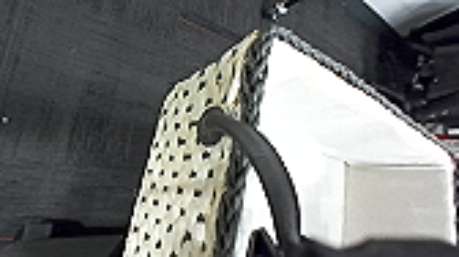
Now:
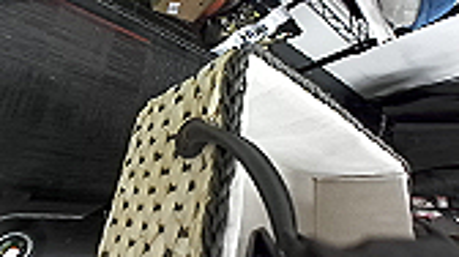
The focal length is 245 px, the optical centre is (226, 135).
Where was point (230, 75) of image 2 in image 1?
moved
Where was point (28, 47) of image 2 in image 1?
out of view
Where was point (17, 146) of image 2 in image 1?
[68, 77]
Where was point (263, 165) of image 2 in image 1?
on the gripper
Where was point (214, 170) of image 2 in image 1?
moved
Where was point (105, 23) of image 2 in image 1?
out of view
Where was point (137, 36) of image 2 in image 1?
out of view
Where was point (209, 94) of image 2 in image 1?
moved
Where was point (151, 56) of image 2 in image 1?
out of view
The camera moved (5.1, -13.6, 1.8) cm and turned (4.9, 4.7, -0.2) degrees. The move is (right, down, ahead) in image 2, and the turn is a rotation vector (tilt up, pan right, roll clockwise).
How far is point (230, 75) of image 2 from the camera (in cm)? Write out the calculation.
Same point in image 1: it moved, so can't triangulate
Depth by eye ≈ 18.5 cm
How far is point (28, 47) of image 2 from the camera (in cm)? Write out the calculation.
Same point in image 1: out of view, so can't triangulate
Depth by eye ≈ 68.8 cm
